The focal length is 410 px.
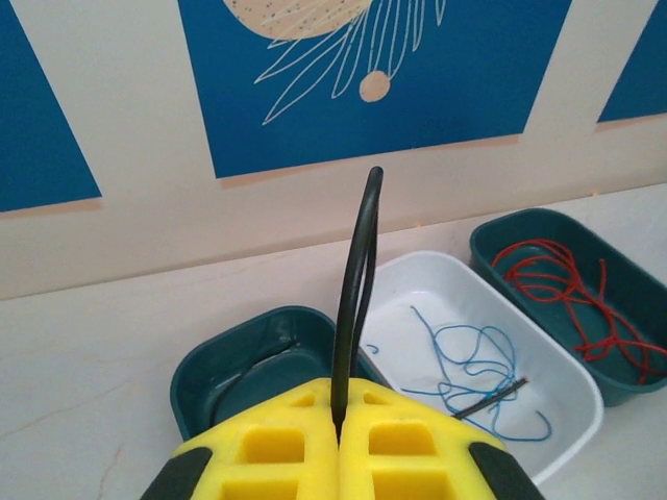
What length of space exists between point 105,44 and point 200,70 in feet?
0.263

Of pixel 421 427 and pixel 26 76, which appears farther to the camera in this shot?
pixel 26 76

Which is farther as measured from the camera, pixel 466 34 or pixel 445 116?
pixel 445 116

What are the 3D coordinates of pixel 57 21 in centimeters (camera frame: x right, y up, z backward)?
(-22.6, 18.7, -33.2)

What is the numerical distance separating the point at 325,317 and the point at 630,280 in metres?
0.363

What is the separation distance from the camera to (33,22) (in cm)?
32.8

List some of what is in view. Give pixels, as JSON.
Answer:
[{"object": "held black cable", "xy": [354, 282]}]

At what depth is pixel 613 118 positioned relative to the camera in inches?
23.29

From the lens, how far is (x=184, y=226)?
1.664 feet

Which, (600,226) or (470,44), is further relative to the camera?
(600,226)

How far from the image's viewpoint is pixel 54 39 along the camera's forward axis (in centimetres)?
33.9

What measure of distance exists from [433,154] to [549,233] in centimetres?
19.2

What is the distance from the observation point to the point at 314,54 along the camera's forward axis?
41.1 centimetres

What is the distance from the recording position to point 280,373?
1.421 feet

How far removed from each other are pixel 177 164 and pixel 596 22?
0.511 metres

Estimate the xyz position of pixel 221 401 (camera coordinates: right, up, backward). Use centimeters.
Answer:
(-11.3, -15.3, -40.9)

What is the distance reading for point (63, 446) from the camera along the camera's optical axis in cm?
38.0

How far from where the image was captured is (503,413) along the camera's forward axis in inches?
16.10
